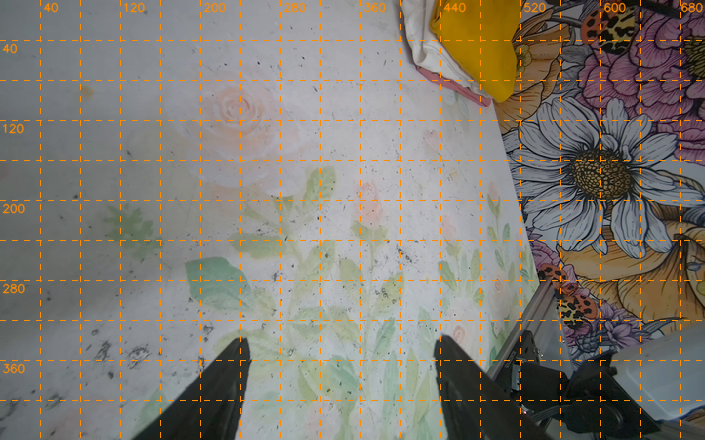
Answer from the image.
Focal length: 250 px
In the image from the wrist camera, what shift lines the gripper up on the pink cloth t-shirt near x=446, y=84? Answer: 18.0 cm right, then 8.1 cm up
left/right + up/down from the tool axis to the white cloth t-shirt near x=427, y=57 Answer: 12.3 cm right, then 11.5 cm up
